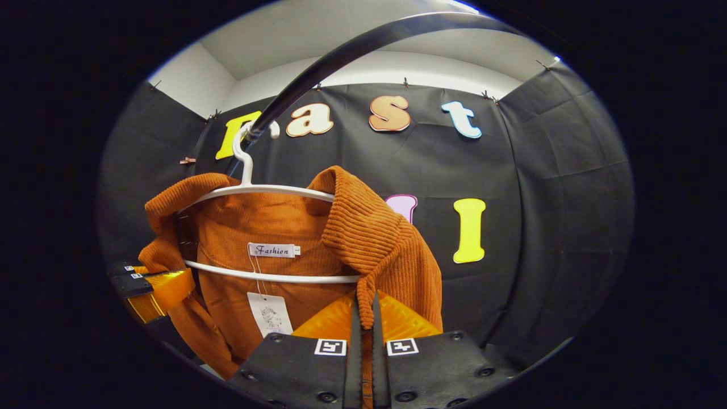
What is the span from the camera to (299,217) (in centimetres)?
18.8

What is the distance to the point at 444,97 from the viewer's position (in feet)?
2.653

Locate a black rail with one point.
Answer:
(341, 51)

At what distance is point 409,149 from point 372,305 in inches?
29.58

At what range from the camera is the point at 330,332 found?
0.259 feet

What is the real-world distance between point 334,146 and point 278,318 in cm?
75.2

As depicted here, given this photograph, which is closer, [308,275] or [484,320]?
[308,275]

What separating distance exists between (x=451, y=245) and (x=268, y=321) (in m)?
0.671

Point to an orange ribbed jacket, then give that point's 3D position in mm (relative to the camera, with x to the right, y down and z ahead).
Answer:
(375, 238), at (8, 25, 133)

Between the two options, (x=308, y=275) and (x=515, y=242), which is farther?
(x=515, y=242)

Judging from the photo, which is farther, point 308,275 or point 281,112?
point 308,275

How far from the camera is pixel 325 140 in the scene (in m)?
0.760

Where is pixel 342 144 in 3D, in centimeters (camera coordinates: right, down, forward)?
(-10.0, -32.5, 75.0)

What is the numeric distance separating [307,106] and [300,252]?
965 mm

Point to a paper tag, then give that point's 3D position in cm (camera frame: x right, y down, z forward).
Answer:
(266, 312), at (-11.2, 13.3, 15.3)

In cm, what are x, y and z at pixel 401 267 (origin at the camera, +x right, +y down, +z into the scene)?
(3.0, 5.4, 14.1)

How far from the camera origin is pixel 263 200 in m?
0.183

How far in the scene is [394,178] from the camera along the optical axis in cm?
70.8

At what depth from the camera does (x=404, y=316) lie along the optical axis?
95 mm

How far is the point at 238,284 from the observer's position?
0.154 meters

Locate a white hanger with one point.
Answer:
[267,188]
